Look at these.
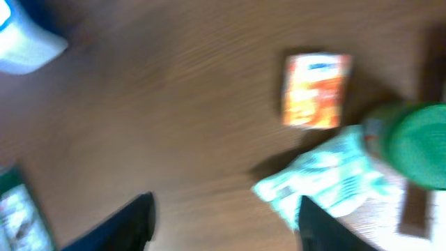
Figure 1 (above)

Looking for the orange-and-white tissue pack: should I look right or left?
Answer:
right
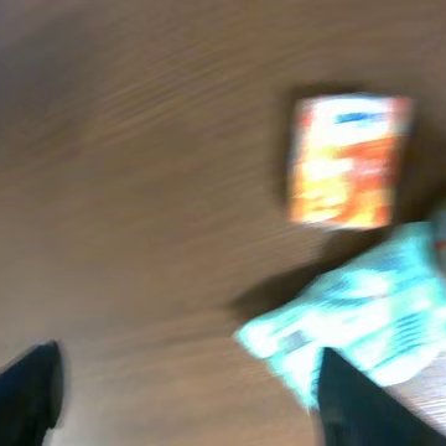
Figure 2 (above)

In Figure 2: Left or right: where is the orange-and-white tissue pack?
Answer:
right
